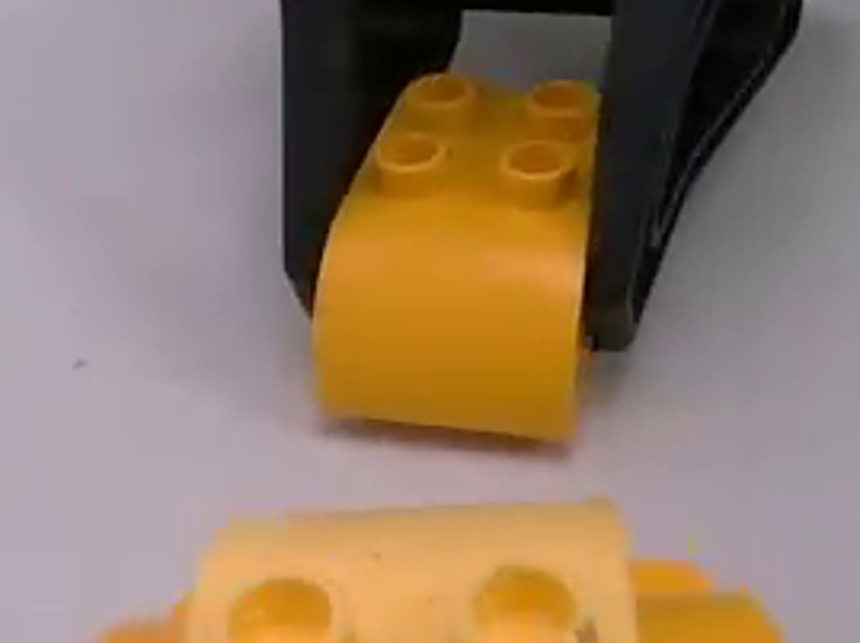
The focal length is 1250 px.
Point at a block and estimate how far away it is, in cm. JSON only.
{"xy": [458, 324], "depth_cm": 14.8}
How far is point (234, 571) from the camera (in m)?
0.093
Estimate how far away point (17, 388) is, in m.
0.173
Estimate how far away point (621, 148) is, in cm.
14.4
